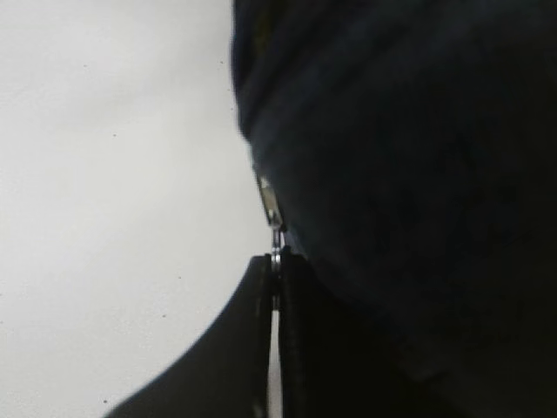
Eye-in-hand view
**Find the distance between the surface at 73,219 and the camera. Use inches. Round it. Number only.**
8

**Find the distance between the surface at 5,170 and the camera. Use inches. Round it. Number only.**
8

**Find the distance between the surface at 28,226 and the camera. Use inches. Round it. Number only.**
8

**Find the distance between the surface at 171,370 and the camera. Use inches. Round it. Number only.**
3

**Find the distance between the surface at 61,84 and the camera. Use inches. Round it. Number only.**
9

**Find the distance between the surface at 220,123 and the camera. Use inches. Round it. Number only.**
9

